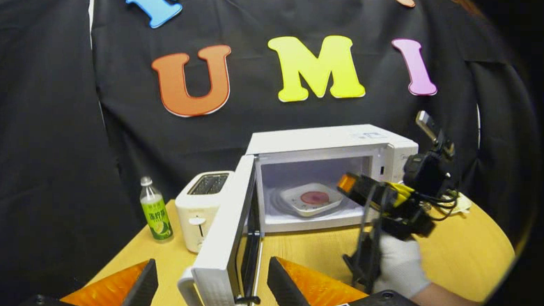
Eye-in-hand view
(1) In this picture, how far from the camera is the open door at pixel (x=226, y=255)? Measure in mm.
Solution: Around 161 mm.
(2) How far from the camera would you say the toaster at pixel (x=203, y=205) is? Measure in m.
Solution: Around 0.432 m.
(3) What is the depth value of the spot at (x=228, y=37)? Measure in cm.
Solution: Around 73.3 cm.
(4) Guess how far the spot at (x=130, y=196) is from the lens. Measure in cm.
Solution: Around 76.6 cm.
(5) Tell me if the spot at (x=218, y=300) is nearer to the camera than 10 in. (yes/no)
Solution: Yes.
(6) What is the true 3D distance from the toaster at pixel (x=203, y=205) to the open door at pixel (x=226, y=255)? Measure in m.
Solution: Around 0.292 m.
